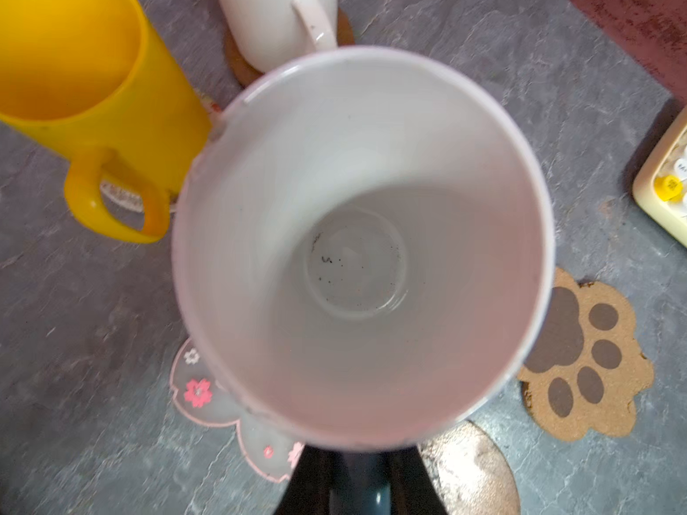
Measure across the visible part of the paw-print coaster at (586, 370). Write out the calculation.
Physical span ≈ 11.6 cm
Edges: (563, 439), (617, 291)
Span in pixels = √((617 − 563)² + (439 − 291)²) = 158 px
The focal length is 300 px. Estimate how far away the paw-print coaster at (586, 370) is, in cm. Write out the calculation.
Distance from the camera = focal length × physical span / span in pixels = 300 × 11.6 / 158 = 22.0 cm
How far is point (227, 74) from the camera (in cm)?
25.5
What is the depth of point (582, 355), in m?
0.226
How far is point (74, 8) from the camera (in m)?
0.151
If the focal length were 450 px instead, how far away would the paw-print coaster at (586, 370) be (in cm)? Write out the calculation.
Distance from the camera = focal length × physical span / span in pixels = 450 × 11.6 / 158 = 33.0 cm
